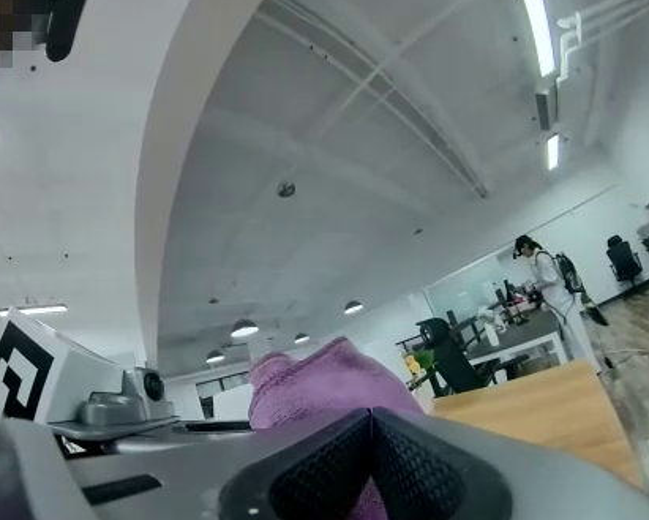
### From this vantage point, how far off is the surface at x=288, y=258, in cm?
543.2 centimeters

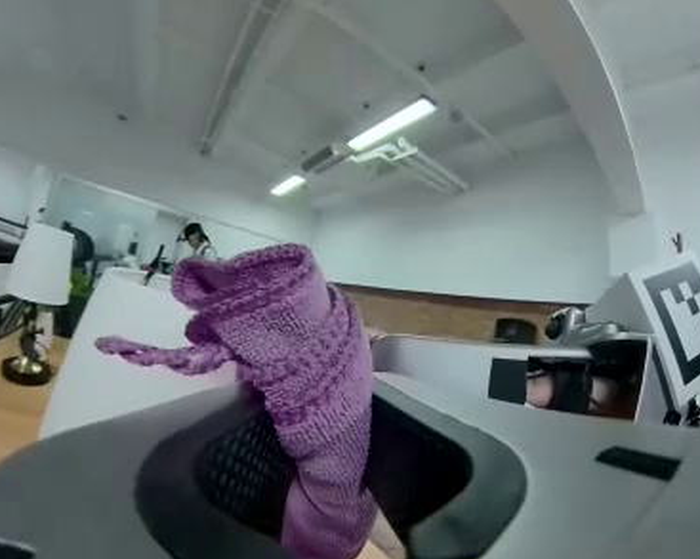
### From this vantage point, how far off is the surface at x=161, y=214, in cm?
532.7 centimeters

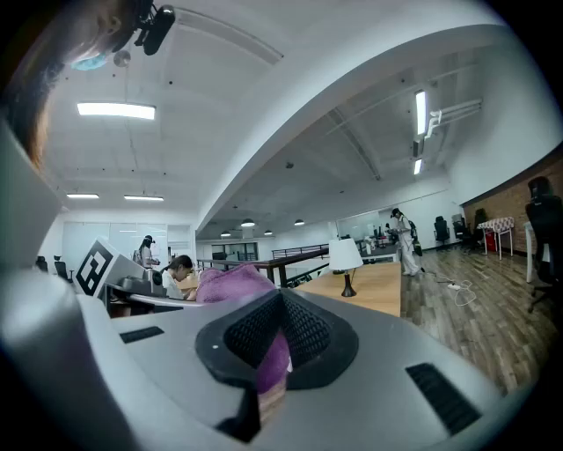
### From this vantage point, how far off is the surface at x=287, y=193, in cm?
616.3 centimeters

